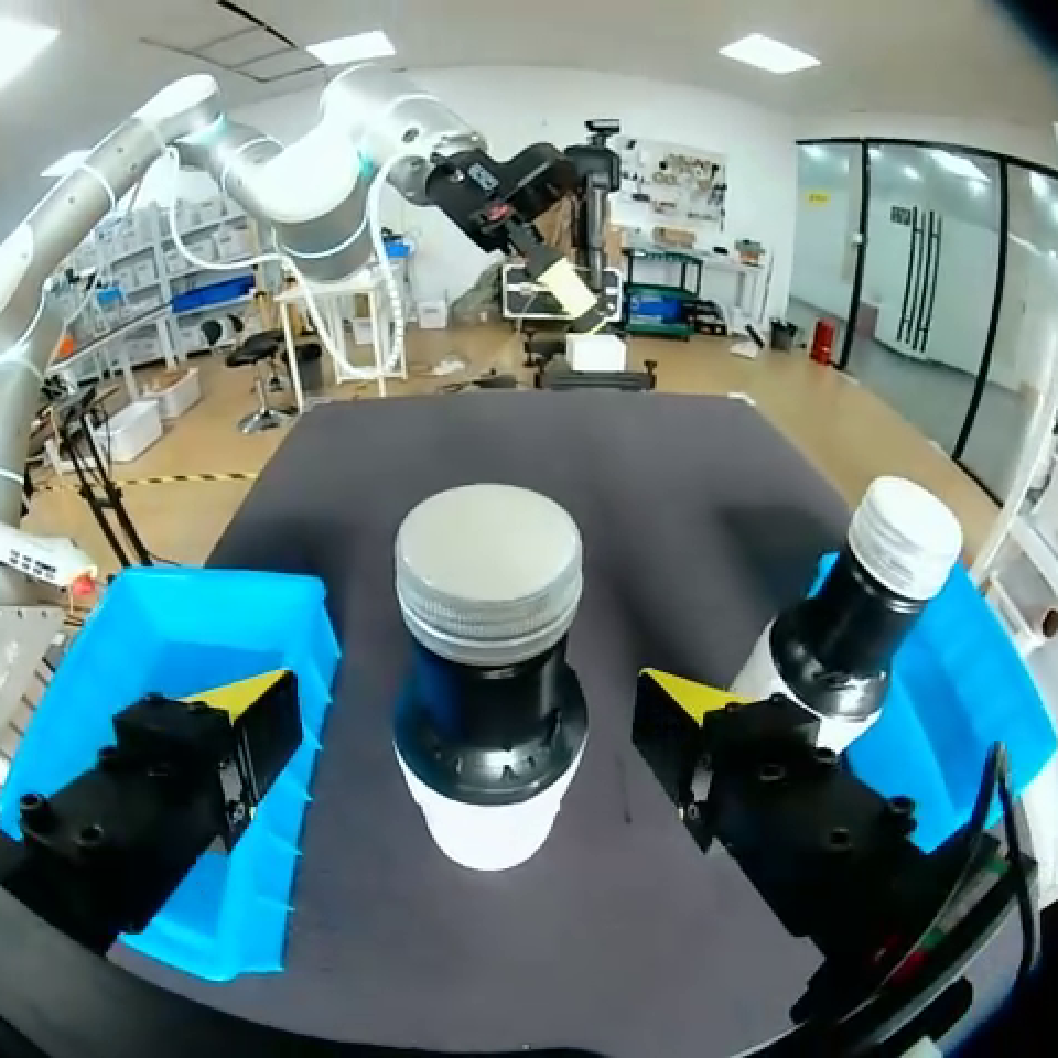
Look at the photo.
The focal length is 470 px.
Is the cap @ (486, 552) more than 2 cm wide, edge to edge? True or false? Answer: true
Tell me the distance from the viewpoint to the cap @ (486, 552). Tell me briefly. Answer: Approximately 9.2 cm.
